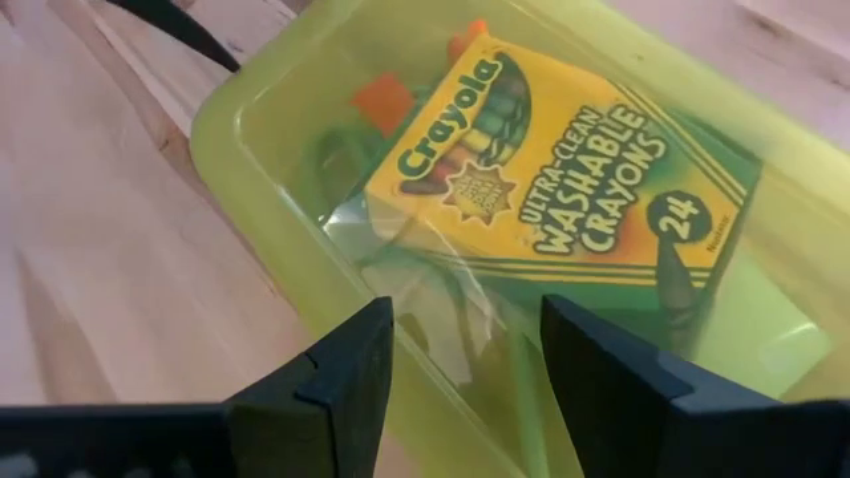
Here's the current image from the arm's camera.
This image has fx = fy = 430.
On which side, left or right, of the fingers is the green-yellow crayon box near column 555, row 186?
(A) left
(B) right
(B)
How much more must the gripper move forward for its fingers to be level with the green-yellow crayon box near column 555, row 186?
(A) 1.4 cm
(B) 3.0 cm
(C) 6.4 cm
(C)
